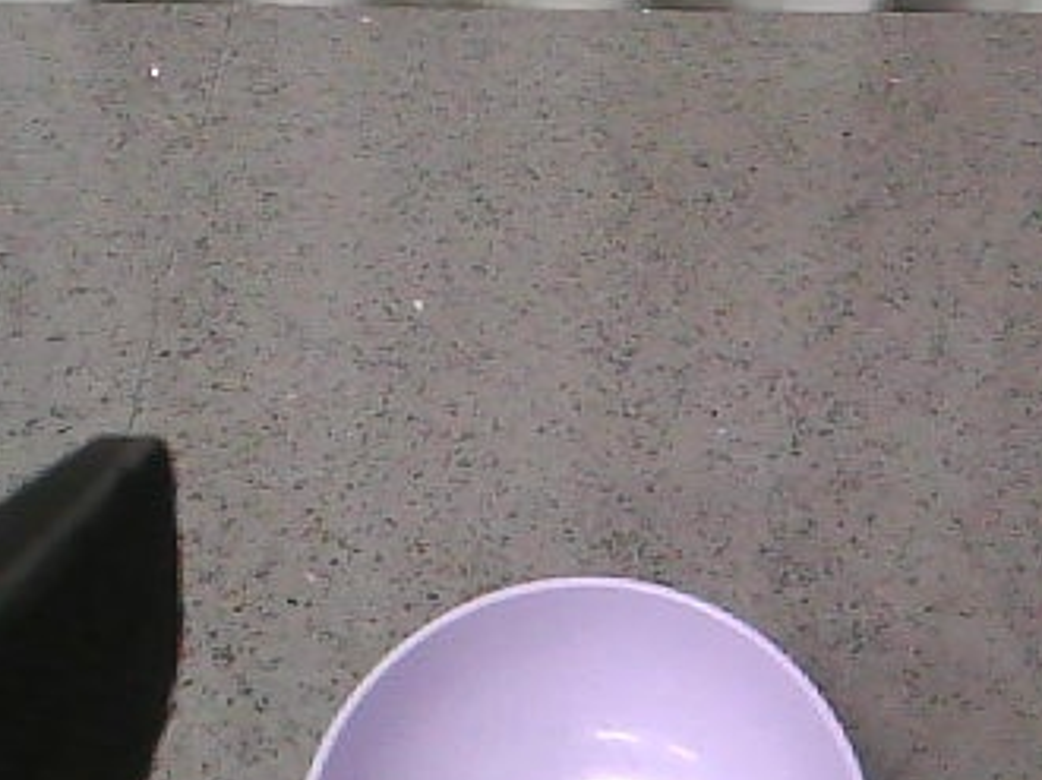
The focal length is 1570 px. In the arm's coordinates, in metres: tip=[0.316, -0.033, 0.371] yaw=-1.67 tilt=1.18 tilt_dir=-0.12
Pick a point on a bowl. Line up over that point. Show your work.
Bowl: at (588, 775)
Going straight down, the gripper lands: below the picture
Offset right in the picture ≈ 0.000 m
Offset up in the picture ≈ 0.127 m
Picture right, in the arm's axes = (cos(yaw), sin(yaw)) = (cos(-1.67), sin(-1.67)) = (-0.099, -0.995)
Picture up, in the arm's axes = (-sin(yaw), cos(yaw)) = (0.995, -0.099)
Move = offset right × picture right + offset up × picture up = 0.000 × (-0.099, -0.995) + 0.127 × (0.995, -0.099) = (0.126, -0.013) m
Target = tip + move = (0.316, -0.033) + (0.126, -0.013) = (0.442, -0.046) m
Length of the move = √(0.126² + (-0.013)²) = 0.127 m
Lined up to begin with (within 0.02 m)? 0.127 ≥ 0.02, so no
